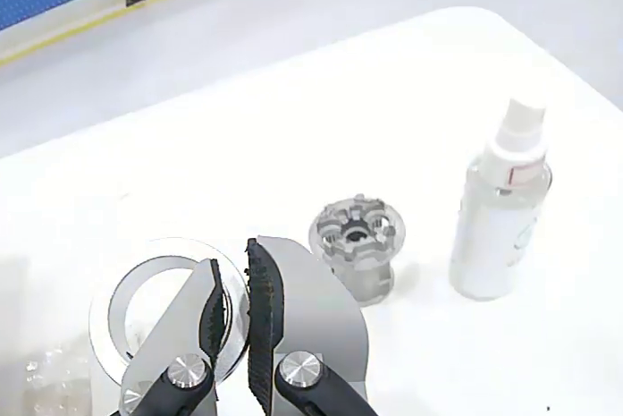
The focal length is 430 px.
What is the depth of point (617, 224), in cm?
27.8
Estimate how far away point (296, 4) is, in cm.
198.7
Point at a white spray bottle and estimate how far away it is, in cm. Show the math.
Pixel: (501, 205)
Endpoints: (464, 183), (539, 212)
Size in pixels = sqrt((539 - 464)^2 + (212 - 183)^2) = 80 px
Physical size: about 3.9 cm
Depth = focal length * physical size / size in pixels = 430 * 3.9 / 80 = 21.0 cm
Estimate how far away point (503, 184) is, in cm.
20.0
